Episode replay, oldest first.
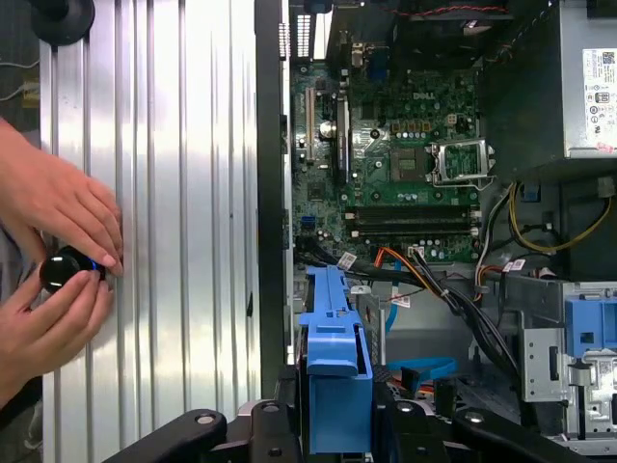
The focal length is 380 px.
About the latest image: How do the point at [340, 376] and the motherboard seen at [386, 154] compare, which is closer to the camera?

point at [340, 376]

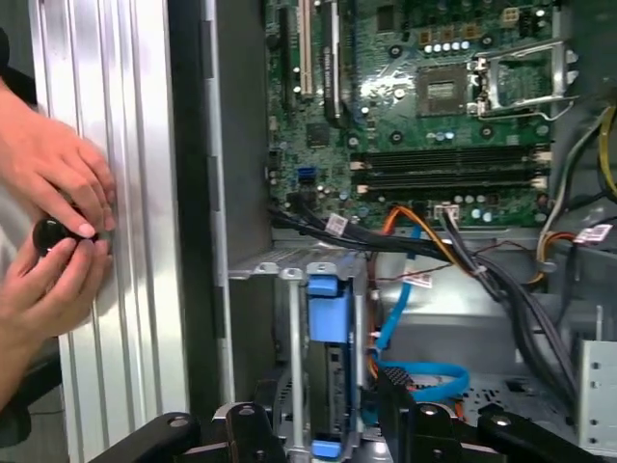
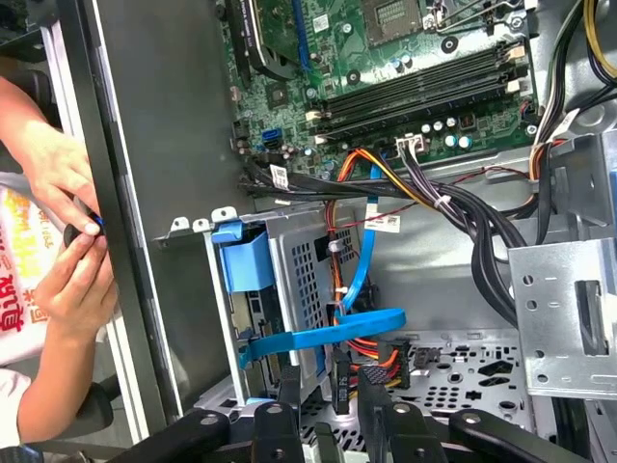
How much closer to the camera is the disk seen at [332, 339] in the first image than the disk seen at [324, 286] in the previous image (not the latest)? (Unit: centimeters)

8.4

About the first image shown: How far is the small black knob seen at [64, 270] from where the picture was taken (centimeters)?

41.7

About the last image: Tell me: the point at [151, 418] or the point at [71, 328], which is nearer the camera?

point at [151, 418]

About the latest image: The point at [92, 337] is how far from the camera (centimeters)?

51.7

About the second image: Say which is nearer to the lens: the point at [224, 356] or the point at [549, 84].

point at [224, 356]

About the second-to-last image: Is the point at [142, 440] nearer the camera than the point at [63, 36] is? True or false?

True.

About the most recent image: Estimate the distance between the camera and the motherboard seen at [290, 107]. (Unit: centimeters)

33.9

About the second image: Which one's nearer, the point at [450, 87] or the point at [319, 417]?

point at [319, 417]

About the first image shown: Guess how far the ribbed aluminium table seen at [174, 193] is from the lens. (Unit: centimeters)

47.1

